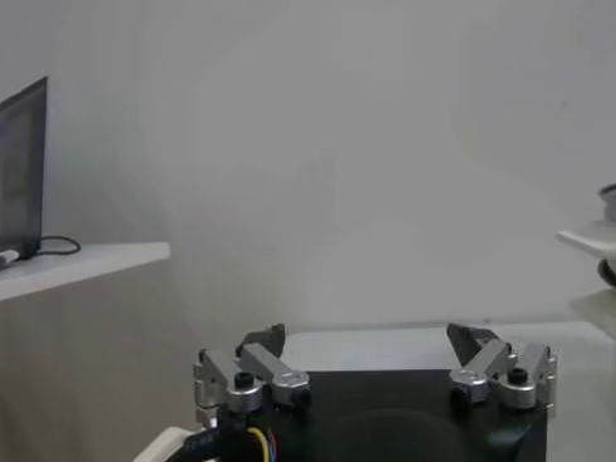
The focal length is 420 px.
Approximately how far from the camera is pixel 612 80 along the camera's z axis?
21.73 inches

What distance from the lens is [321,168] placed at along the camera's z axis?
0.71 m

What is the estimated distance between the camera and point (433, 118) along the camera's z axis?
0.64 meters

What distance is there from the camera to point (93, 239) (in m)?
0.90

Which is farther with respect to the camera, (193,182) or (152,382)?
(152,382)

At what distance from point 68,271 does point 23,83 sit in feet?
2.17

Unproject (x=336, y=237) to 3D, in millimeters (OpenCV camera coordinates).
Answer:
(52, 12, 722)

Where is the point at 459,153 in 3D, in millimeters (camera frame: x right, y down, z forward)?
(239, -121, 635)

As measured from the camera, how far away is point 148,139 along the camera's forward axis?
82.2 centimetres

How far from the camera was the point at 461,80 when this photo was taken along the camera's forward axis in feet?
2.03

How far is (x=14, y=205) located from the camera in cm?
71.6

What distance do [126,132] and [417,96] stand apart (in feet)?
1.83

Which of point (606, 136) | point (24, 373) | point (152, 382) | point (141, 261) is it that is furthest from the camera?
point (24, 373)

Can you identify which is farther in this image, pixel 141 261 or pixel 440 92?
pixel 440 92

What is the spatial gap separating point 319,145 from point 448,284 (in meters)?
0.32

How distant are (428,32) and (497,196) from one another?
10.81 inches

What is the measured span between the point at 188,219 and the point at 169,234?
0.179ft

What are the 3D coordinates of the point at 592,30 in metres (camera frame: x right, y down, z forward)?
(0.402, -0.282, 0.552)

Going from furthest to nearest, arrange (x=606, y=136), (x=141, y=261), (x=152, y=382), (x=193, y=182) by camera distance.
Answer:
(x=152, y=382)
(x=193, y=182)
(x=606, y=136)
(x=141, y=261)

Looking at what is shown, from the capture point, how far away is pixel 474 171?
2.071ft

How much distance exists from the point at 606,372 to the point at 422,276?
0.29 meters

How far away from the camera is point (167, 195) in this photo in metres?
0.82

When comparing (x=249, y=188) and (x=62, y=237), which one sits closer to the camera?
(x=62, y=237)
